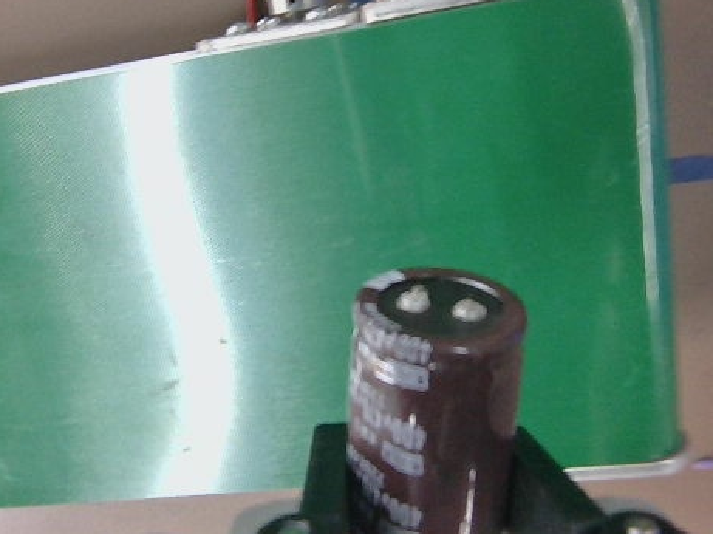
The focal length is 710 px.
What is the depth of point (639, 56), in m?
0.188
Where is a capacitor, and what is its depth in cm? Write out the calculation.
Position in the image: (436, 332)
Endpoints: (349, 417), (514, 425)
Size in the image = √((514 - 349)² + (425 - 417)²) = 165 px
Actual size ≈ 3.0 cm
Depth = focal length · actual size / size in the image = 710 · 3.0 / 165 = 12.9 cm
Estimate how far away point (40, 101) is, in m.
0.213
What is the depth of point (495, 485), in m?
0.128
